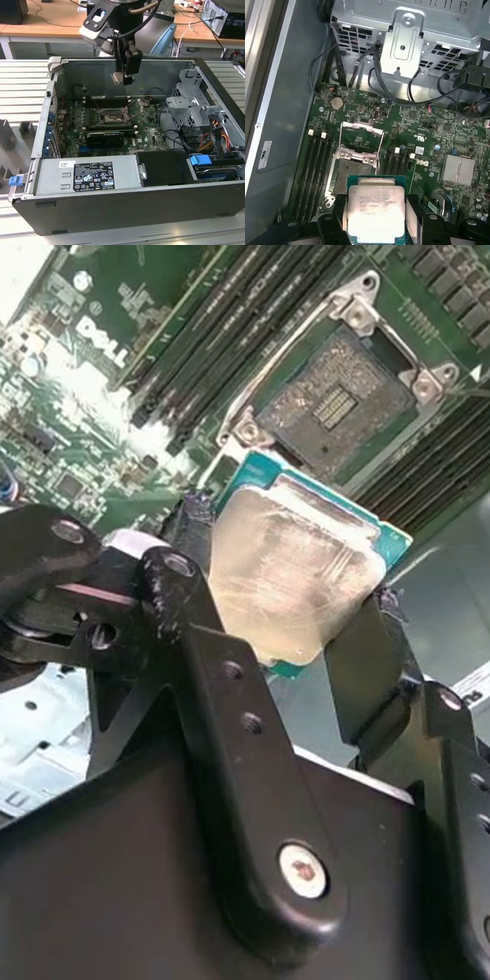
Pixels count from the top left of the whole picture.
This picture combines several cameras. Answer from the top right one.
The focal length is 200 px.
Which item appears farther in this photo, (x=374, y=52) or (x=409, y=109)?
(x=409, y=109)

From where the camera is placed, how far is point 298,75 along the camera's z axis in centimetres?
25.1

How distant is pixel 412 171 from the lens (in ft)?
1.024

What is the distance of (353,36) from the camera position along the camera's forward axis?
0.290m

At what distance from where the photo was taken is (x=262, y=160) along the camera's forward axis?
8.39 inches

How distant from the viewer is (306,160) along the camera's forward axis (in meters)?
0.320

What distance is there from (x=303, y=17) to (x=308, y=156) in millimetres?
196

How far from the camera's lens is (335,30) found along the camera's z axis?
28.2 cm

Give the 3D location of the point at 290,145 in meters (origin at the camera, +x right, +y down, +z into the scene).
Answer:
(-0.108, 0.032, 0.282)

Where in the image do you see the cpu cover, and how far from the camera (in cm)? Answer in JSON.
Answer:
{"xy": [362, 126], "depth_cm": 32.6}

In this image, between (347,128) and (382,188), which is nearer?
(382,188)

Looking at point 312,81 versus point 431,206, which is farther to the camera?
point 312,81

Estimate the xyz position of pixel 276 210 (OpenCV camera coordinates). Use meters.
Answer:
(-0.133, 0.128, 0.289)

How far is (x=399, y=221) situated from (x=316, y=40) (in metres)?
0.258

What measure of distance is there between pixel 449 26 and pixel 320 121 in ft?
0.744

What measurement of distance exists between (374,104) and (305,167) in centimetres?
14.9

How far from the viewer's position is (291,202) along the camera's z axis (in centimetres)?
31.6

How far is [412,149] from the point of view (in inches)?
12.71
